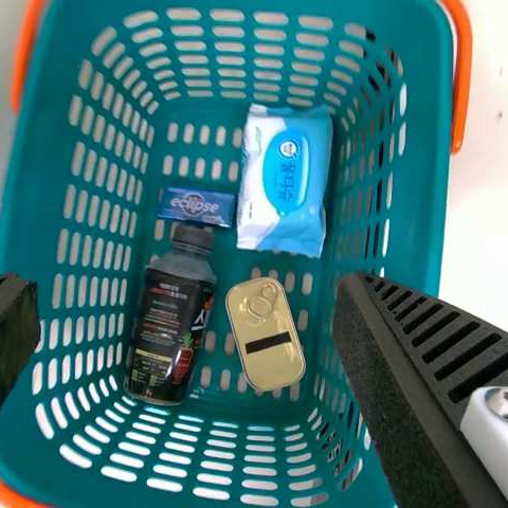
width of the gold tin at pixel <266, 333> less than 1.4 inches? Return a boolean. false
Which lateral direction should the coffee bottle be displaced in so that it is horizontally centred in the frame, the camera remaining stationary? right
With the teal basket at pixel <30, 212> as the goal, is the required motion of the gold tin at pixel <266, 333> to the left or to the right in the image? left
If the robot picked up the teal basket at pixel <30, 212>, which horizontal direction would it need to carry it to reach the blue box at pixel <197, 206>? right
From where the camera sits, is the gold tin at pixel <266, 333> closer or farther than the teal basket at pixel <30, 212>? farther
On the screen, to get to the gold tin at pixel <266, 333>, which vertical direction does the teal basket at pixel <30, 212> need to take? down
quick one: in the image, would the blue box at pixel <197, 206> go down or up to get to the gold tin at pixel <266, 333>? down
